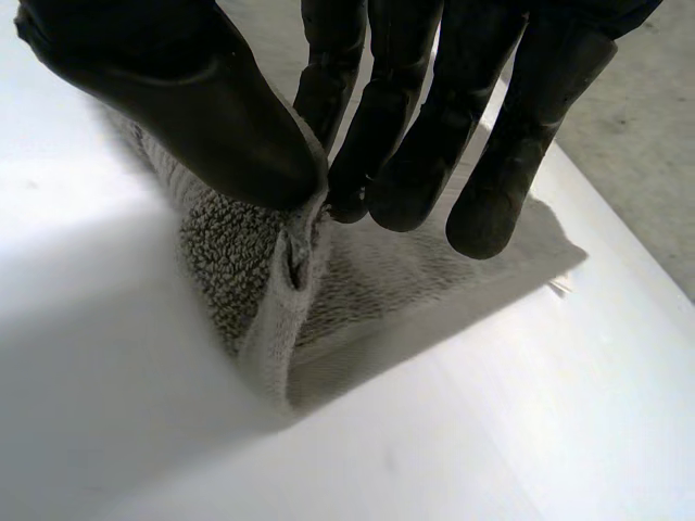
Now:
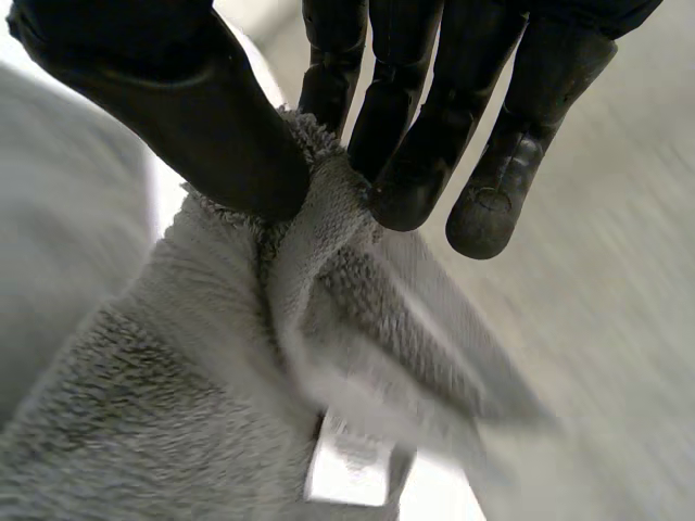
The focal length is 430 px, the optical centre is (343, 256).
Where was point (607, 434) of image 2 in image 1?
out of view
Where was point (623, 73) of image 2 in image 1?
out of view
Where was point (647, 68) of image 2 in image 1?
out of view
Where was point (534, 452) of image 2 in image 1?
[677, 158]
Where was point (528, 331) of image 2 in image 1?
[658, 37]
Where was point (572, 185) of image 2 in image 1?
out of view
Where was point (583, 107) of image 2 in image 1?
out of view
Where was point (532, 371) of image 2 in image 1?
[667, 78]
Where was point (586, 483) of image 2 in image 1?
out of view
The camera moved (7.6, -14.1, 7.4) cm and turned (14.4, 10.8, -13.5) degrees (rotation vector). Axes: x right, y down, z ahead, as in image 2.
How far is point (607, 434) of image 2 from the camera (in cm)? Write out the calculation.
In image 1: out of view, so can't triangulate
Depth ≈ 51.2 cm
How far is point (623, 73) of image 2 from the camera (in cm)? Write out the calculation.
In image 1: out of view, so can't triangulate
Depth ≈ 55.2 cm
